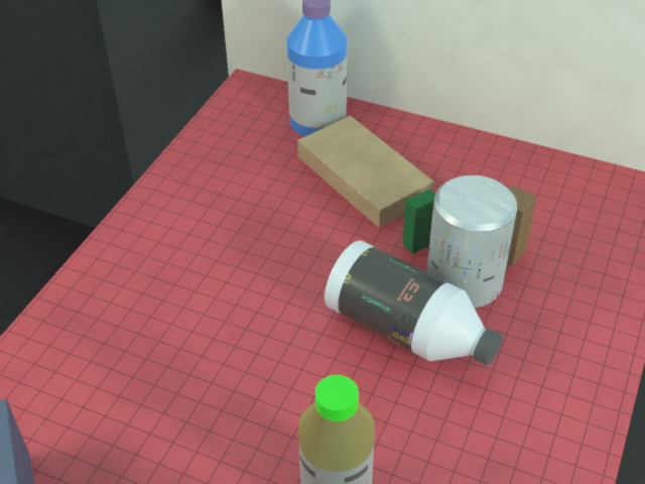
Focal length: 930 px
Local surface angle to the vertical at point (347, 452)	28 deg
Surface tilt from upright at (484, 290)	0 deg
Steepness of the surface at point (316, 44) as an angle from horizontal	57 deg
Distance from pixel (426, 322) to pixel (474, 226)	93 millimeters
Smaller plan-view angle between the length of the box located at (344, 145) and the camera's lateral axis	53 deg
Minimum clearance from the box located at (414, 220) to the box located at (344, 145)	33 millimeters
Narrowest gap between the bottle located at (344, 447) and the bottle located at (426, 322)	117 millimeters
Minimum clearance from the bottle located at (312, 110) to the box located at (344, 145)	8 millimeters
